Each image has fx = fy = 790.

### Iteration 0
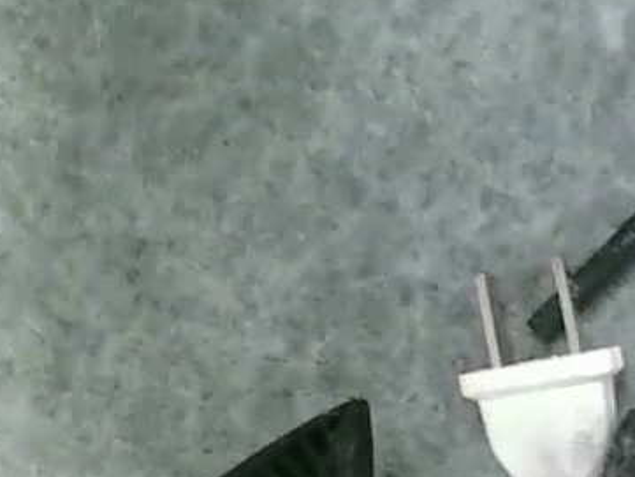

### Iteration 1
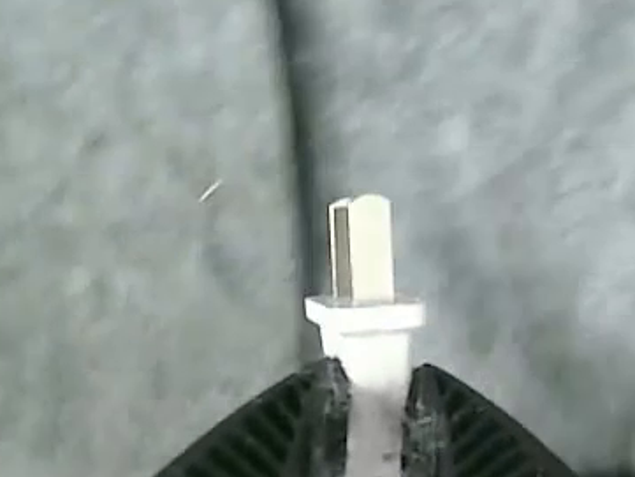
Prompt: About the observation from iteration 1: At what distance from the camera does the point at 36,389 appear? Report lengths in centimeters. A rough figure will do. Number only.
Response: 21

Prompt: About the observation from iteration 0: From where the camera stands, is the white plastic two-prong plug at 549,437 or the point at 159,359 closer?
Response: white plastic two-prong plug at 549,437

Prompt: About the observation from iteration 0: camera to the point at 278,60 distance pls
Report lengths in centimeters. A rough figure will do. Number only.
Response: 14

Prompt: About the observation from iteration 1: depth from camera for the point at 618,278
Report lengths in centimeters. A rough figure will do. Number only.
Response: 15

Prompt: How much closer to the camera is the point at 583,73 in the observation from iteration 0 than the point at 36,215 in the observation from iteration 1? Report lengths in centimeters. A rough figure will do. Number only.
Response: 7

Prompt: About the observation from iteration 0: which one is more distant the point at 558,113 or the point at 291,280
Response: point at 291,280

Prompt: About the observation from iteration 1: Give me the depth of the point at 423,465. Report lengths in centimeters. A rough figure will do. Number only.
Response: 11

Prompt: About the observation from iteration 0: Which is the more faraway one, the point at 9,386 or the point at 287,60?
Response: point at 9,386

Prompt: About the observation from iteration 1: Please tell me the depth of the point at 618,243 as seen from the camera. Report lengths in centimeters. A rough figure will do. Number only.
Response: 14

